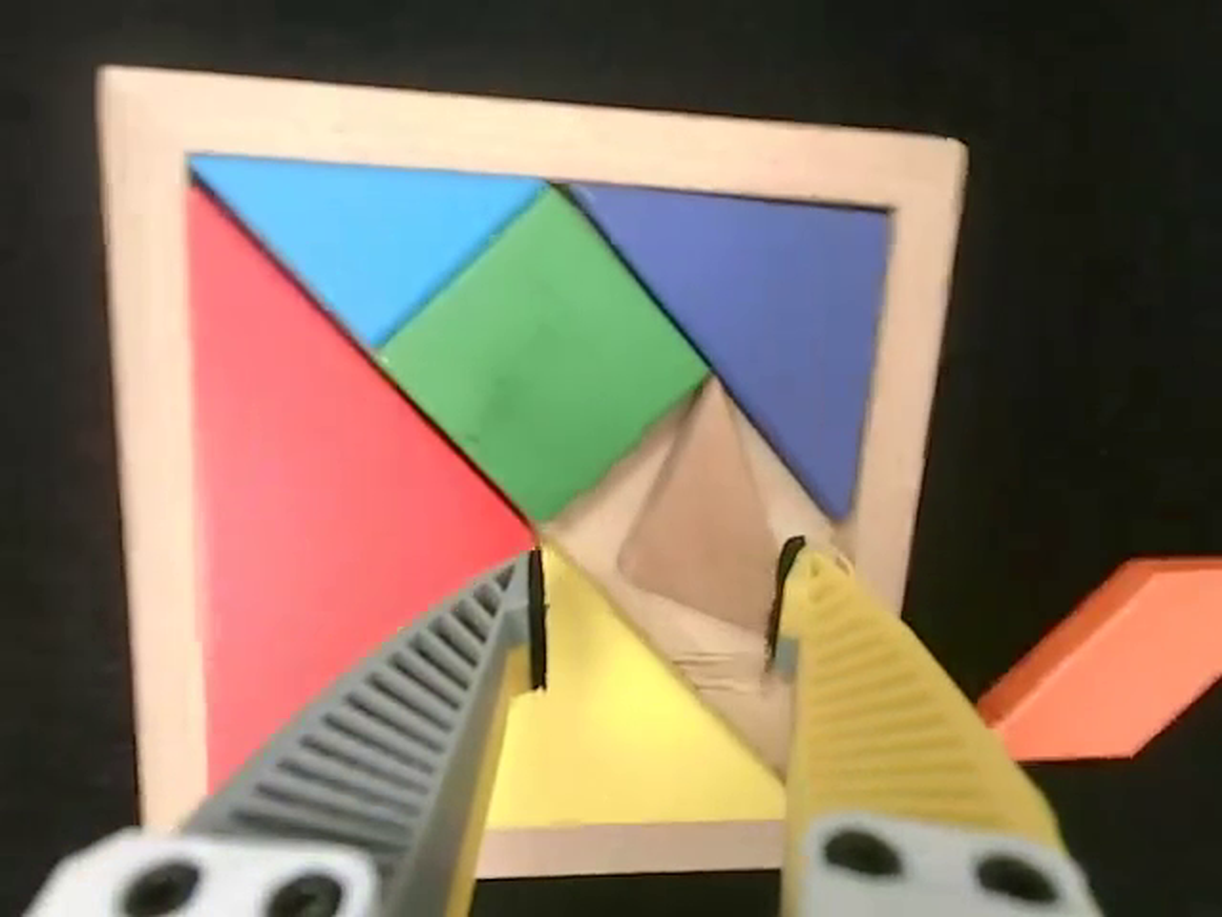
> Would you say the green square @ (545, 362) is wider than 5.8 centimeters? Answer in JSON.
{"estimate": false}
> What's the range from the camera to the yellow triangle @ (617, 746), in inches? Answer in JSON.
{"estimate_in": 5.8}
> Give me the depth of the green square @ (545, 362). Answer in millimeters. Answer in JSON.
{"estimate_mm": 131}
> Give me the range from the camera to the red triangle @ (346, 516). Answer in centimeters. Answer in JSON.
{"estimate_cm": 13.4}
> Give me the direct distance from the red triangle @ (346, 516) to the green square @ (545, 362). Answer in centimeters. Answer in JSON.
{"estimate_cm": 3.9}
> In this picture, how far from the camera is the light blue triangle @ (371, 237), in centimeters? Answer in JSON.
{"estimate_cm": 12.6}
